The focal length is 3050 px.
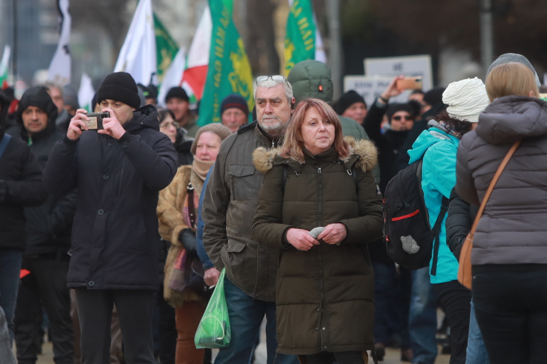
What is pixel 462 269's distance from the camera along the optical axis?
43.6 ft

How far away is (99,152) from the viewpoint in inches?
635

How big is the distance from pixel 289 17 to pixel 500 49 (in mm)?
44692

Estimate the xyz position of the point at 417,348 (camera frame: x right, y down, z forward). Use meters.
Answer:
(1.07, 1.24, 22.75)

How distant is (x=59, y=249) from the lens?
21813mm

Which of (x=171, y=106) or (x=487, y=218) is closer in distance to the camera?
(x=487, y=218)

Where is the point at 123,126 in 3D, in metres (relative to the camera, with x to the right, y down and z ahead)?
(-0.80, -0.29, 16.33)

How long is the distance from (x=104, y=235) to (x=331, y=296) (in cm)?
166

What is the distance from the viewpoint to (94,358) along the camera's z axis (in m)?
16.1

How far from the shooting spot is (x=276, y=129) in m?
15.7

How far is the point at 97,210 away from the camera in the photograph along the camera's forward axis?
1611cm

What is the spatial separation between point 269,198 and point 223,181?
3.15 ft

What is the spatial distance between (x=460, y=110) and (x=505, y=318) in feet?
6.39

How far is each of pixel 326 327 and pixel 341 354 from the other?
16cm

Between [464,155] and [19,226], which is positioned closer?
[464,155]

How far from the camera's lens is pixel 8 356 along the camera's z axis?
17.5 metres

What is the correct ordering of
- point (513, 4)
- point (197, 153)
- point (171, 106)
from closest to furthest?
point (197, 153) → point (171, 106) → point (513, 4)

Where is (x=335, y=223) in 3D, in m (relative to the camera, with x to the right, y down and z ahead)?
(0.30, 0.20, 14.80)

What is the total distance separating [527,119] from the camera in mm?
12469

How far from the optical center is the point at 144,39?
26413mm

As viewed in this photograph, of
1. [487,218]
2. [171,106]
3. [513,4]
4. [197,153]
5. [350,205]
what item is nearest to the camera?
[487,218]

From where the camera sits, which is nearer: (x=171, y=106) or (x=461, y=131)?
(x=461, y=131)

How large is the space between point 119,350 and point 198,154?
396 centimetres
